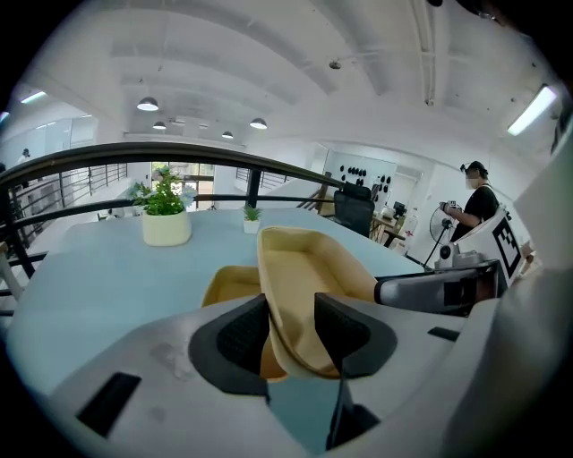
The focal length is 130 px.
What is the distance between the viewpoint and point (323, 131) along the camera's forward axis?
10.852 feet

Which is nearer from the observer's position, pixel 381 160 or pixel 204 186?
pixel 381 160

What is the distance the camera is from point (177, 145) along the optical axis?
39.1 centimetres

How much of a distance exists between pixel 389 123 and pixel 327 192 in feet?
7.840

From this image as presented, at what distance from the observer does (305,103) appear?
3.333 m

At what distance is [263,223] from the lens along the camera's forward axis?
527 mm

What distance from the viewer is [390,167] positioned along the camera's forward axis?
363.7 centimetres

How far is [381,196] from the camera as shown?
4036 millimetres

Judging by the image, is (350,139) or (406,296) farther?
(350,139)

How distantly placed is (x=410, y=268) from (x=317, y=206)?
3462 millimetres

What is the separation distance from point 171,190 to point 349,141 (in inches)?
150.18

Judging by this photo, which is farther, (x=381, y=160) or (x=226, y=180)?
(x=226, y=180)

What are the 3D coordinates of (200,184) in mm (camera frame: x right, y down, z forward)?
(-3724, -1788, 4896)

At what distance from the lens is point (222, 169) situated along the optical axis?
5.115m

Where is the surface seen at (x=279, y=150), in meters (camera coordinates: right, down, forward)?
(-0.359, -2.830, 4.569)

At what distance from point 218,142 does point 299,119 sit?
11.757 ft

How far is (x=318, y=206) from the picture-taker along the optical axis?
3777 mm
